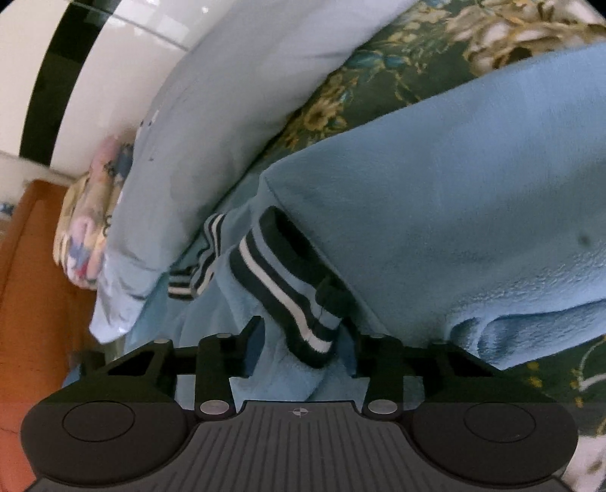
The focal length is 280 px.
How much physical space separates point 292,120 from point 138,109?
4.814 ft

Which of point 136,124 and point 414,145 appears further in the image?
point 136,124

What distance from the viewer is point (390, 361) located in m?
0.08

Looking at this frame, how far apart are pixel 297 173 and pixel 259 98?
13.7 cm

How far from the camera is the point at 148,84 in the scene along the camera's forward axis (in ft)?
3.73

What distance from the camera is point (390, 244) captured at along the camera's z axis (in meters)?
0.14

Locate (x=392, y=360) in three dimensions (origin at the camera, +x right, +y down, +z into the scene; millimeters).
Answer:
(28, 30, 79)

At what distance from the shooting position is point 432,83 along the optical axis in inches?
6.26

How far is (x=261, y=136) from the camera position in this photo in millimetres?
276

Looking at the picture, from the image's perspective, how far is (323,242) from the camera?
0.16 metres

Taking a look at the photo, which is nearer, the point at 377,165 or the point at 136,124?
the point at 377,165

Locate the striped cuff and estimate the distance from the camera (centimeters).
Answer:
(292, 291), 13.9 centimeters

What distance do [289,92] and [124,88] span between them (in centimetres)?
146.7

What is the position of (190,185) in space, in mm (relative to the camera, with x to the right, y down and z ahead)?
(-132, -90, 316)

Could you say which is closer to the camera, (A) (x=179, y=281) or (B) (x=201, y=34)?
(A) (x=179, y=281)

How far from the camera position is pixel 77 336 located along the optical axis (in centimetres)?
86.5

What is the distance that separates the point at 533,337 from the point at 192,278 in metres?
0.30

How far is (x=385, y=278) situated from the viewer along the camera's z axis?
5.38 inches
